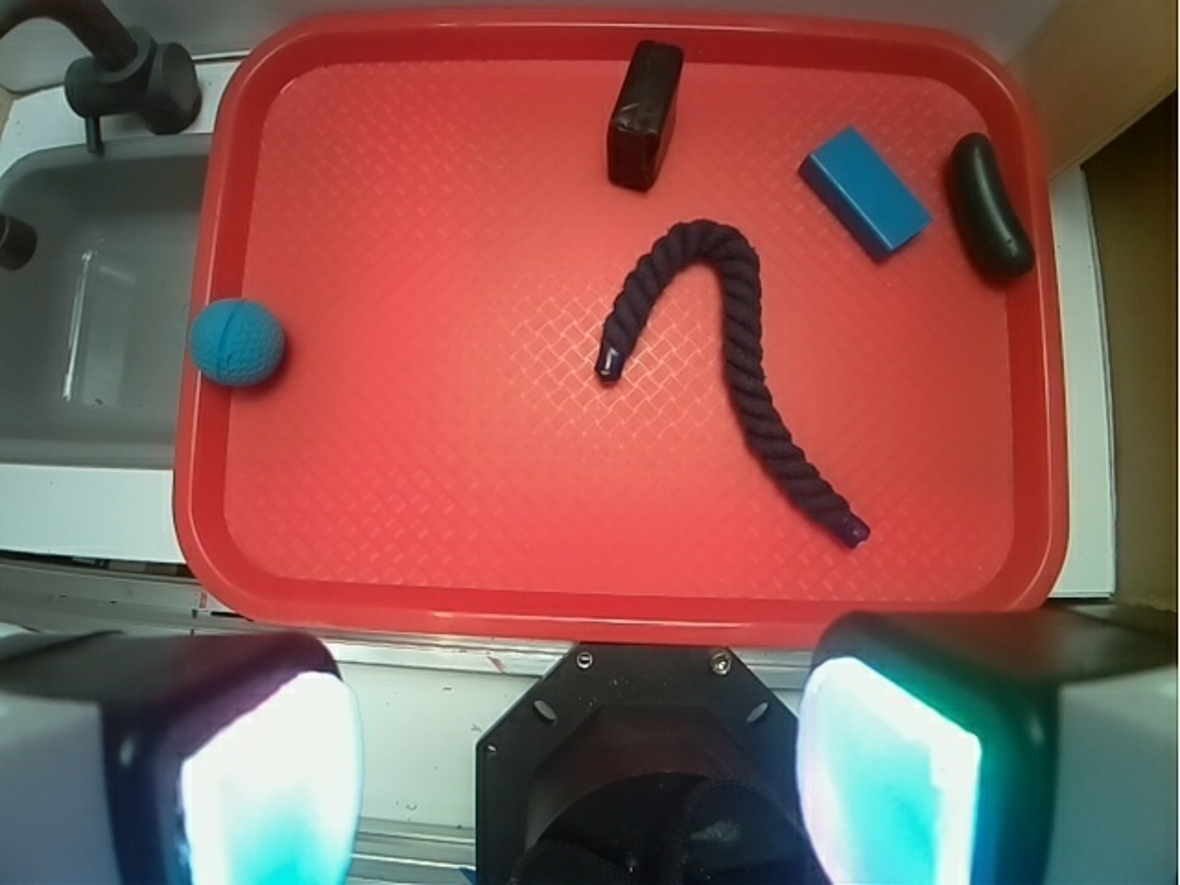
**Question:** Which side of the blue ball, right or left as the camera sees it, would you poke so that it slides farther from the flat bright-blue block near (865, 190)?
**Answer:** right

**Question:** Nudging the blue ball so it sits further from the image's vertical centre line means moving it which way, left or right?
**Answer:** left

